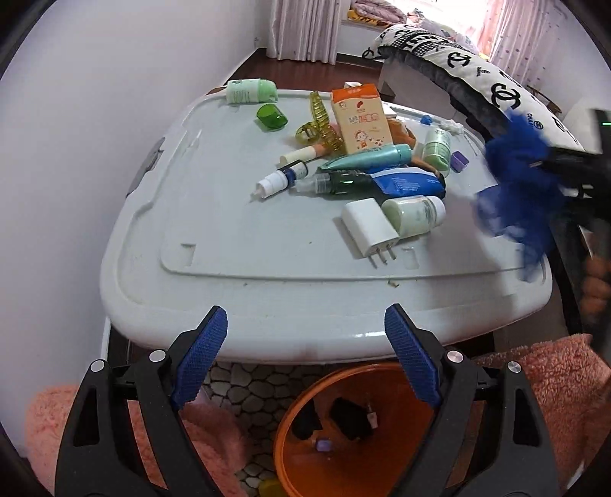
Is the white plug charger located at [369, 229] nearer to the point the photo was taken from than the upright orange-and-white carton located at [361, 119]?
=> yes
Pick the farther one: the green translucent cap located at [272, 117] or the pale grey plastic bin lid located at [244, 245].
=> That's the green translucent cap.
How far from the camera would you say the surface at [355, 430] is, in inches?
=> I'd say 15.2in.
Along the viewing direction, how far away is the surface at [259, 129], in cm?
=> It's about 31.6cm away.
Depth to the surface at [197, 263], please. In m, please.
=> About 0.201m from the camera.
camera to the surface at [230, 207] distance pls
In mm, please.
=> Close to 238mm.
